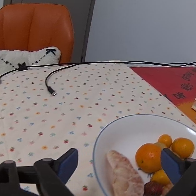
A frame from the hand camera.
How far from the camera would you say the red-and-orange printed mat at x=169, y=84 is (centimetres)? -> roughly 52.4 cm
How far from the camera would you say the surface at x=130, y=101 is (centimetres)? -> roughly 39.8 cm
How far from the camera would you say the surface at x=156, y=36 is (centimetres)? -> roughly 101.3 cm
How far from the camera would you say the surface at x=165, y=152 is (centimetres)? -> roughly 12.5 cm
